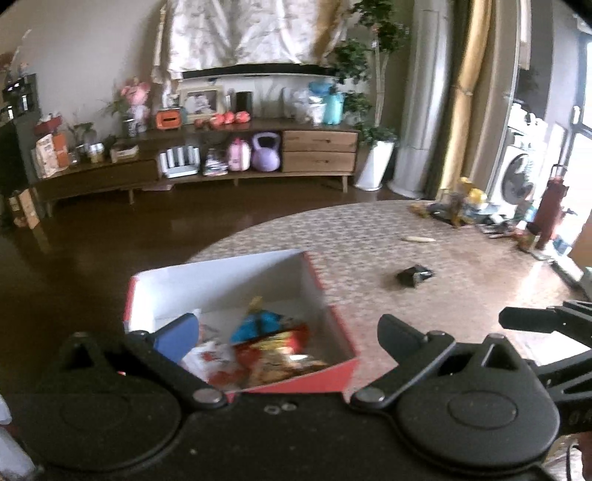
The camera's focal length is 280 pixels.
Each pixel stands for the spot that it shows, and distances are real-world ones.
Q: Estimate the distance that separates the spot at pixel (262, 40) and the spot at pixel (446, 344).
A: roughly 1.92 m
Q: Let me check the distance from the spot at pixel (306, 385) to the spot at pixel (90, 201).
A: It's about 2.33 m.
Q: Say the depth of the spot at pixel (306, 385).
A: The camera is 0.29 m from the spot at pixel (306, 385).
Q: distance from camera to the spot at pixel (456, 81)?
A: Roughly 1.35 m from the viewpoint.
